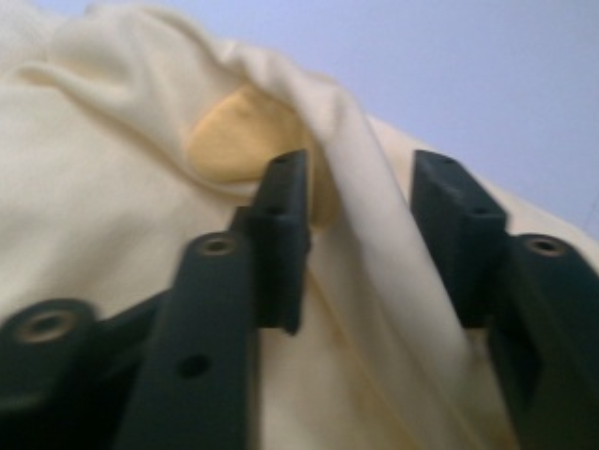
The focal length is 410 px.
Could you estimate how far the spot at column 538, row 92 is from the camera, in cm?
Approximately 22 cm.
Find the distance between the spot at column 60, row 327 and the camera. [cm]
Approximately 6 cm.
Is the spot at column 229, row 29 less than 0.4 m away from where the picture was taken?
Yes.
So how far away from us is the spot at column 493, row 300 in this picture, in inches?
Approximately 3 in.
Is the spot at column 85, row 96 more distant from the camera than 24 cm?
No.
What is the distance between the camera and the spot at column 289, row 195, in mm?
Approximately 92 mm.
